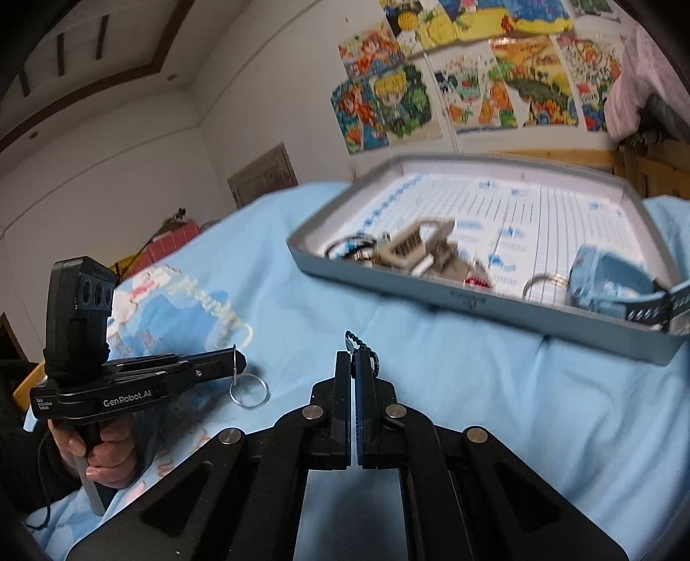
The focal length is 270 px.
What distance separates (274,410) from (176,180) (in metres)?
2.56

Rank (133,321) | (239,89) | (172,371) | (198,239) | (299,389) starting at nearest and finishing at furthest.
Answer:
(172,371) < (299,389) < (133,321) < (198,239) < (239,89)

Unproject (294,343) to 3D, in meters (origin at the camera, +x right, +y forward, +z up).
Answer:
(-0.041, 0.204, -0.041)

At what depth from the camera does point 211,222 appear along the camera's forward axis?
213.5cm

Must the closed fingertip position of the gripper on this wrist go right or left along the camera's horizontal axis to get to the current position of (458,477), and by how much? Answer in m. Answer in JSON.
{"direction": "right", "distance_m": 0.031}

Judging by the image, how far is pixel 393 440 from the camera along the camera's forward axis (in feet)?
0.23

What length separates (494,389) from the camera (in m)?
0.12

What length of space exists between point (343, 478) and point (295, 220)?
293 millimetres

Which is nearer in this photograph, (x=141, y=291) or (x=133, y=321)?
(x=133, y=321)

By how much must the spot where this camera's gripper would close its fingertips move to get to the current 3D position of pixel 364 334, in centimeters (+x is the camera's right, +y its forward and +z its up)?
(1.1, 6.1, 0.6)

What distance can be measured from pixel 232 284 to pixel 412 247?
20.2 cm

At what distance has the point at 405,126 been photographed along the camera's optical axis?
949 mm

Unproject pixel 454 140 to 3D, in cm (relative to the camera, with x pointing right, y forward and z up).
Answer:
(41.9, 85.8, 59.3)

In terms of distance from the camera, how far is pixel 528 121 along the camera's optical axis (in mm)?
626

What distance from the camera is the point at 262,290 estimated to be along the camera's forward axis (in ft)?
0.88

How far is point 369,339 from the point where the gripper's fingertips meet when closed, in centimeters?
5.8

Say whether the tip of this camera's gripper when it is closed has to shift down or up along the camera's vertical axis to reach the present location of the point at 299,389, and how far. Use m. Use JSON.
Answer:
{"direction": "down", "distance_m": 0.028}

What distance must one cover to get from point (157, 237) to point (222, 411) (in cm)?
214.9

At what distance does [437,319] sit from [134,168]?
263.3 cm

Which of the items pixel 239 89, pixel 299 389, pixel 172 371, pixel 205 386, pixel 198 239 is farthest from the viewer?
pixel 239 89

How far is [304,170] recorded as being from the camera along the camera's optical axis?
4.766 feet

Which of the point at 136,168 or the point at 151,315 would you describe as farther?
the point at 136,168

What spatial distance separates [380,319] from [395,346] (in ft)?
0.10

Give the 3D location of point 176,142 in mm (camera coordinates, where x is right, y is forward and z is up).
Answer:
(-1613, 1837, 1415)

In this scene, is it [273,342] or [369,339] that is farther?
[273,342]

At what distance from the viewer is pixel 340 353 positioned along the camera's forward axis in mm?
121

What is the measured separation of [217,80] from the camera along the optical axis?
4.737ft
